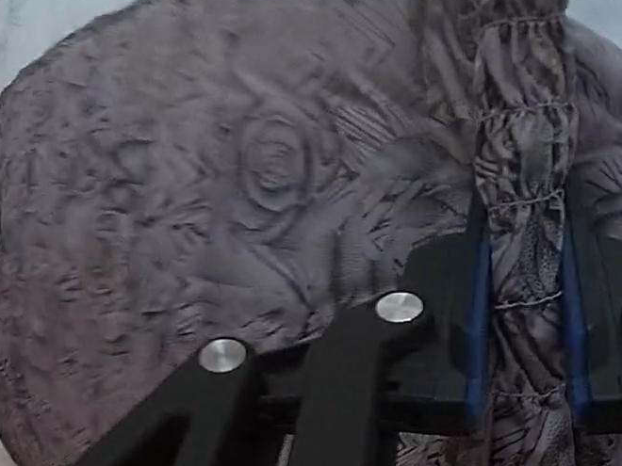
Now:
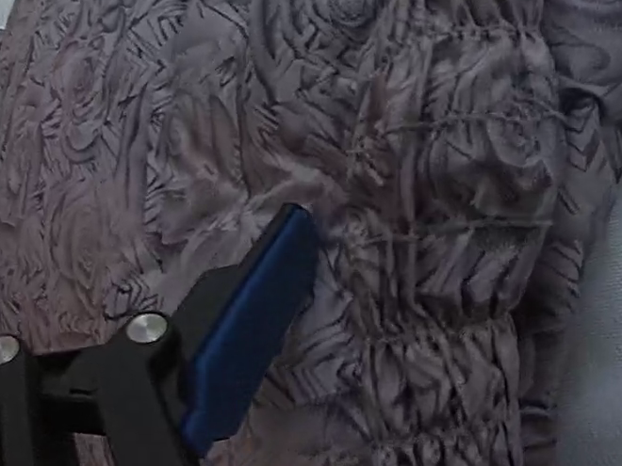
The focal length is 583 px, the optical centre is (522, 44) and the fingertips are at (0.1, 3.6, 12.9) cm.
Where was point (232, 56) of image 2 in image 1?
[278, 308]
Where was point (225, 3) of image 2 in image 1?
[265, 245]
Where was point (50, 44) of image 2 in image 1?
[48, 172]
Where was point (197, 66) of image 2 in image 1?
[235, 307]
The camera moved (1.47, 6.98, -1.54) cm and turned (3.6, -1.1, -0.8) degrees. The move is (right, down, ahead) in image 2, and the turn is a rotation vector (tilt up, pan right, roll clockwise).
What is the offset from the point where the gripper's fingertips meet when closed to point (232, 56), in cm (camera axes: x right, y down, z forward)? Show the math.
Match in image 1: (278, 308)
Lens distortion: too large to triangulate
Estimated depth ≈ 13.8 cm
Right of the camera ≈ -7.6 cm
Down from the camera ≈ 0.3 cm
Offset = (right, down, depth) - fingertips = (-7.6, 0.3, 13.8) - (0.1, 3.6, 12.9) = (-7.7, -3.3, 0.9) cm
Between the fingers? no
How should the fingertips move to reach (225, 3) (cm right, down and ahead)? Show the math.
Match in image 1: (265, 245)
Lens distortion: too large to triangulate
Estimated depth ≈ 14.9 cm
Right of the camera ≈ -8.4 cm
Down from the camera ≈ -1.2 cm
Offset = (right, down, depth) - fingertips = (-8.4, -1.2, 14.9) - (0.1, 3.6, 12.9) = (-8.5, -4.8, 2.0) cm
Between the fingers? no
